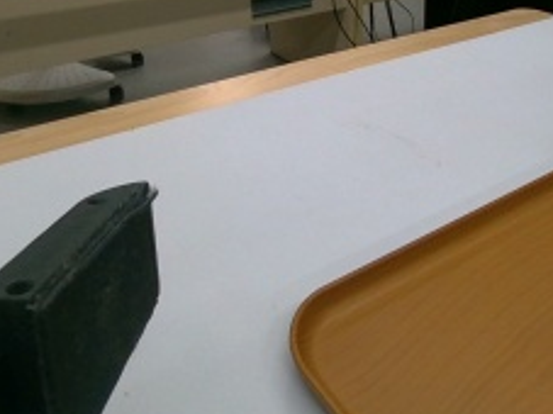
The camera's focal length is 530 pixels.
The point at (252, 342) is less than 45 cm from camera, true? Yes.
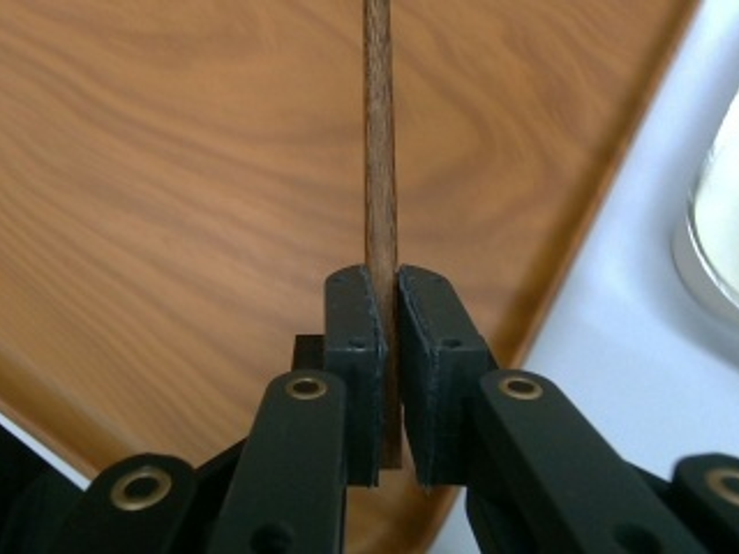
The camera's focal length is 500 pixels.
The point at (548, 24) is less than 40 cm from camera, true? Yes.
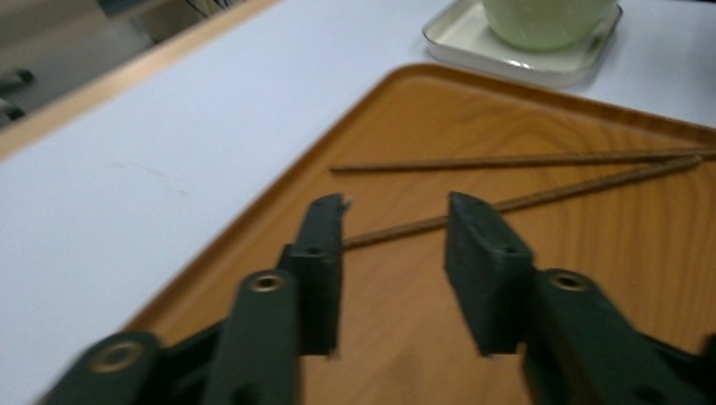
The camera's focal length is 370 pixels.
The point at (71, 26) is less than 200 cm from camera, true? Yes.
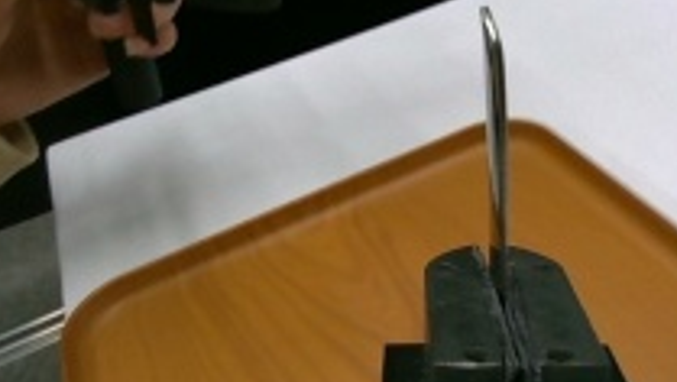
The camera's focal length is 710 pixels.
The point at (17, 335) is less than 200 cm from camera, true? Yes.
